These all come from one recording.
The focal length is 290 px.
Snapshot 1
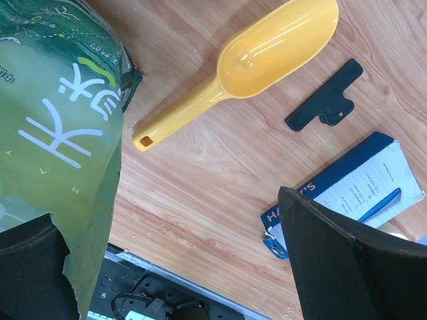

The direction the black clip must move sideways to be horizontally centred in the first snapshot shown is left.
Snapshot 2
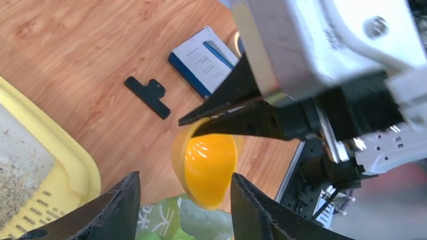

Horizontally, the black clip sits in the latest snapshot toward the left.
